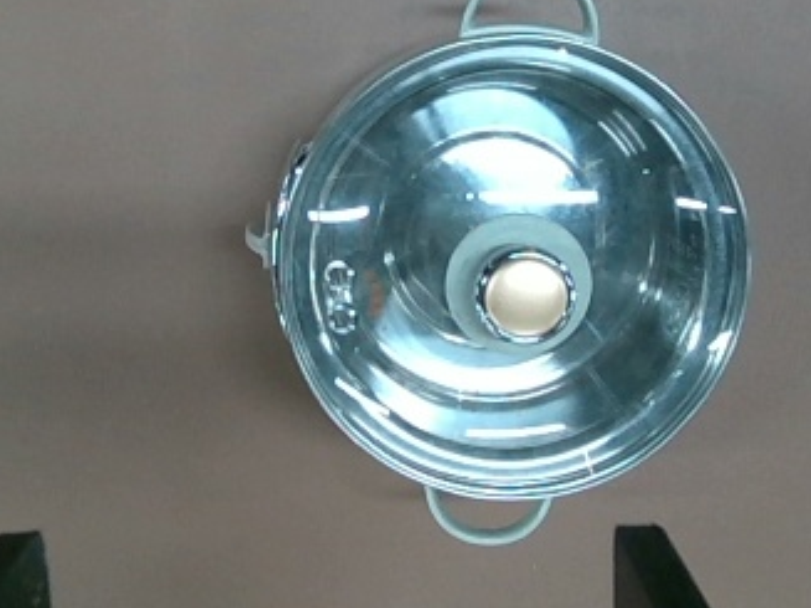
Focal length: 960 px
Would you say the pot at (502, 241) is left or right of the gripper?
Right.
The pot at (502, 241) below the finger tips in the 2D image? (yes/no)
No.
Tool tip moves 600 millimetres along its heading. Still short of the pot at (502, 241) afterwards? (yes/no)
No.
